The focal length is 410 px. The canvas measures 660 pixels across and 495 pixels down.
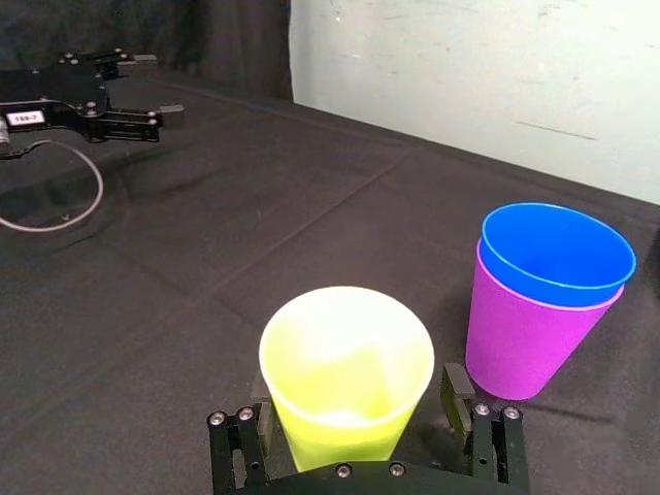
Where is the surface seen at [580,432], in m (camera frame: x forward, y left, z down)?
(0.207, -0.126, 0.092)

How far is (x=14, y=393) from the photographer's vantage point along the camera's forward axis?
0.744 feet

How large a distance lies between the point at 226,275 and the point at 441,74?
588 mm

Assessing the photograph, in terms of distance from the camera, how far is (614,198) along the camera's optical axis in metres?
0.383

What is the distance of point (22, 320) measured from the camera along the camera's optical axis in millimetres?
271

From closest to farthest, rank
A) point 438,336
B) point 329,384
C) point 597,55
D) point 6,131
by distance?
point 329,384
point 438,336
point 6,131
point 597,55

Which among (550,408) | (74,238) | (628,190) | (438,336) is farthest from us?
(628,190)

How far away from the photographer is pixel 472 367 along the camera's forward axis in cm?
22.7

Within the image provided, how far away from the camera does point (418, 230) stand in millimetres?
349

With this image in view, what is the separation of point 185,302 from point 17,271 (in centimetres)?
14.5

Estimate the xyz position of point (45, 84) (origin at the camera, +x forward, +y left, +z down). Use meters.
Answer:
(0.305, 0.219, -0.129)

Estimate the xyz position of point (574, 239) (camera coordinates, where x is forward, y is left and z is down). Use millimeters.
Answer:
(202, -121, -7)

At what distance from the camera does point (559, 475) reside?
7.49 inches

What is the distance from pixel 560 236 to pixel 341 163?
0.283 m

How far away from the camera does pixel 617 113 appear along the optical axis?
1.869 feet

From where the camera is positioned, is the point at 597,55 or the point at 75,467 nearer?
the point at 75,467

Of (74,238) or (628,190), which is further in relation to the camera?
(628,190)

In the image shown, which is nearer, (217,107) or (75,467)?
(75,467)

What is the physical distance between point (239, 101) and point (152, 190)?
276 mm

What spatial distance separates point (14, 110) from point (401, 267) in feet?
0.997

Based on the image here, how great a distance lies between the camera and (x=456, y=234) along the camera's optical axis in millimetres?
345

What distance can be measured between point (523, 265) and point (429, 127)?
2.007ft

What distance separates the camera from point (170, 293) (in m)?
0.291
